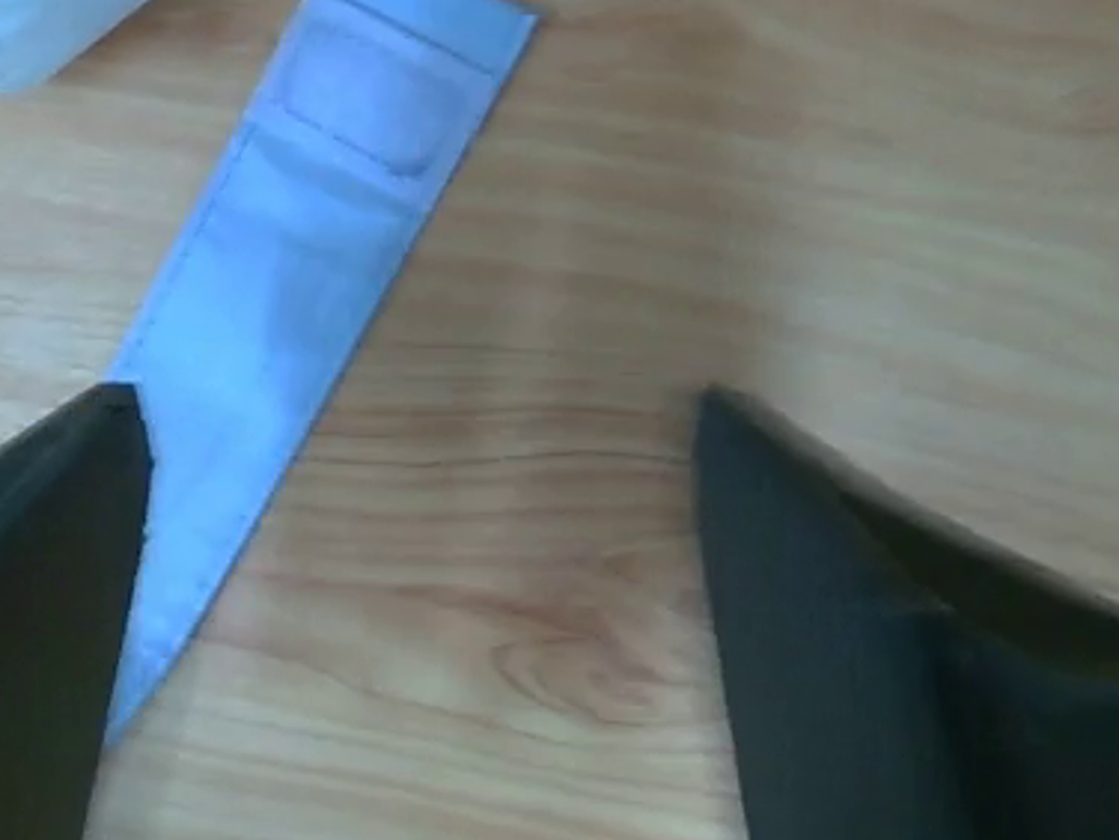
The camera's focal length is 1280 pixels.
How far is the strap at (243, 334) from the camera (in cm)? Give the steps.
Actual size ~ 3.0 cm
Edge pixels: (152, 286), (334, 383)
Size in pixels = sqrt((334 - 152)**2 + (383 - 286)**2) = 206 px
Depth = focal length * actual size / size in pixels = 1280 * 3.0 / 206 = 18.6 cm
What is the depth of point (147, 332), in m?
0.188
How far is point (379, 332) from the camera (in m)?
0.186
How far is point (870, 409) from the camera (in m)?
0.184
